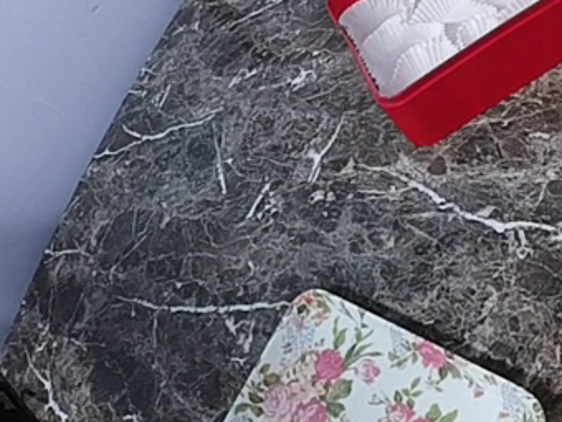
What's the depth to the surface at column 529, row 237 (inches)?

Approximately 13.2 in

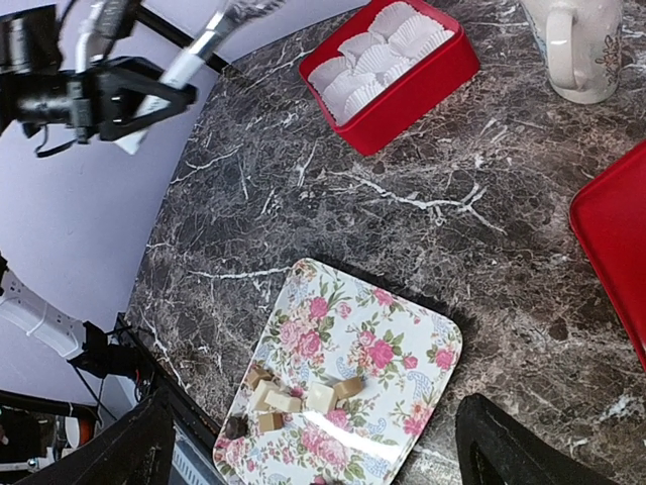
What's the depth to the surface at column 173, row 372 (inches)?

Approximately 20.6 in

